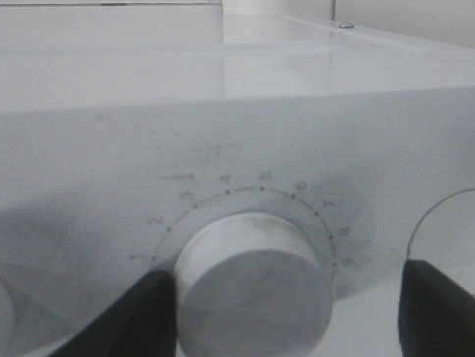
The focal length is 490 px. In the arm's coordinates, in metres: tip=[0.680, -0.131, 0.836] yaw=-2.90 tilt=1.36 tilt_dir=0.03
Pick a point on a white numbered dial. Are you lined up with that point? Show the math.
White numbered dial: at (250, 291)
Spot straight below the gripper: (275, 302)
Gap right in the image ≈ 0.008 m, ignoring height (the point only appears left of the landing spot because of the viewpoint)
Gap up in the image ≈ 0.006 m
Image right, in the arm's axes = (cos(yaw), sin(yaw)) = (cos(-2.90), sin(-2.90)) = (-0.971, -0.239)
Image up, in the arm's axes = (-sin(yaw), cos(yaw)) = (0.239, -0.971)
Move = gap right × image right + gap up × image up = 0.008 × (-0.971, -0.239) + 0.006 × (0.239, -0.971) = (-0.006, -0.008) m
Target = tip + move = (0.680, -0.131) + (-0.006, -0.008) = (0.674, -0.139) m
Length of the move = √((-0.006)² + (-0.008)²) = 0.010 m
Lined up (within 0.02 m)? 0.010 < 0.02, so yes
